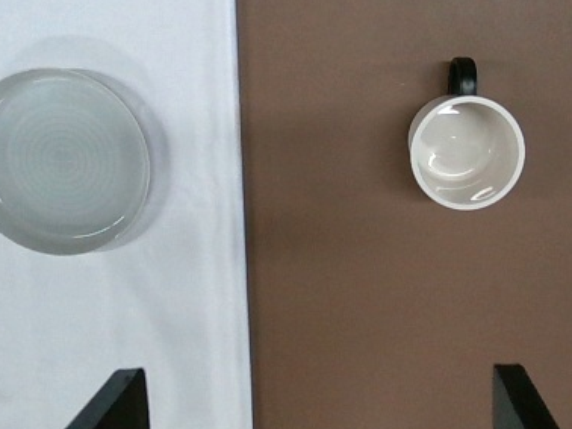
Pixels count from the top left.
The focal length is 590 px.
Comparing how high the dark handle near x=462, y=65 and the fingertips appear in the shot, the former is higher.
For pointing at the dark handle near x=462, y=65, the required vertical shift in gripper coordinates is up.
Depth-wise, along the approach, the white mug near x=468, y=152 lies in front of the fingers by 15.8 in.
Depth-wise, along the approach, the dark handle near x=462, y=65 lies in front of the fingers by 14.3 in.
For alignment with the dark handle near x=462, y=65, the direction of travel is right.
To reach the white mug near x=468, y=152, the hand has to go right.
